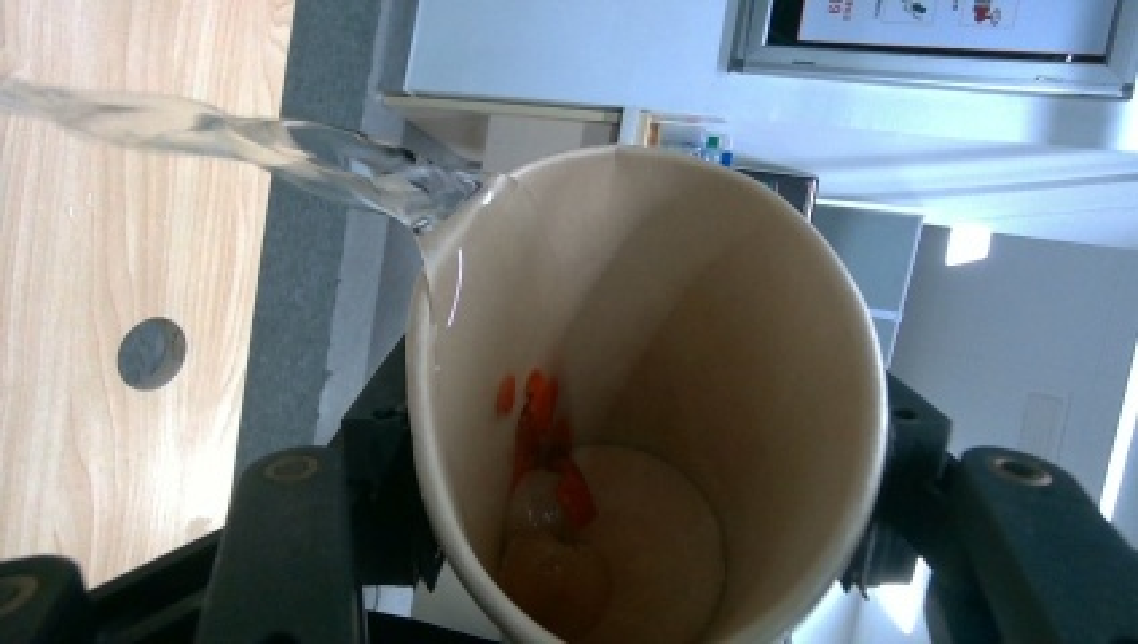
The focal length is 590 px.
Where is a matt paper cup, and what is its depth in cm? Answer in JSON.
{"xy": [672, 403], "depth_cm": 14.5}
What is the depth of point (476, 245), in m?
0.089
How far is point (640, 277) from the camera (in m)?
0.124
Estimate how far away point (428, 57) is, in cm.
152.1
